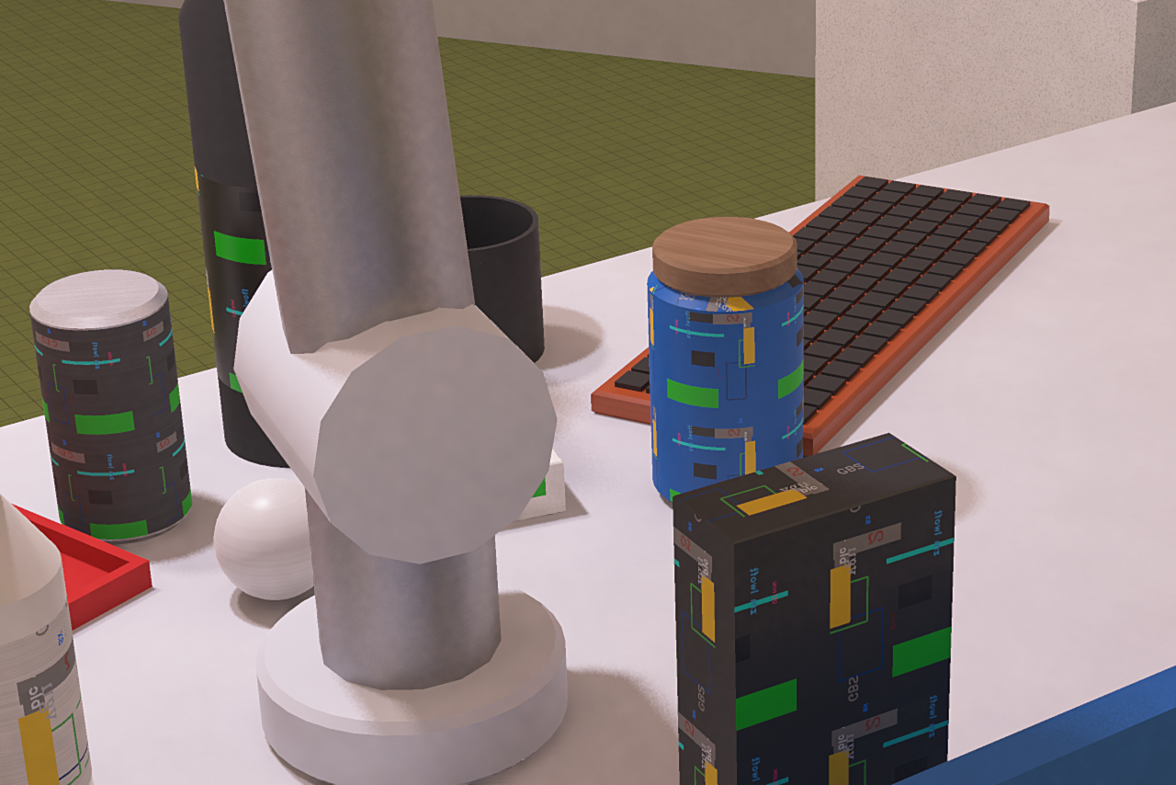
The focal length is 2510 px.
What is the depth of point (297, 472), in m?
1.003
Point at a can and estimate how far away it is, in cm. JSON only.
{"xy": [112, 404], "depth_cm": 120.0}
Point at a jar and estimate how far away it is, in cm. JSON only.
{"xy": [724, 352], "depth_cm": 119.3}
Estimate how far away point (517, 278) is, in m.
1.379
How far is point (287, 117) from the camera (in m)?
0.933
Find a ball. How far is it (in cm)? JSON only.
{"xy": [265, 540], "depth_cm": 114.7}
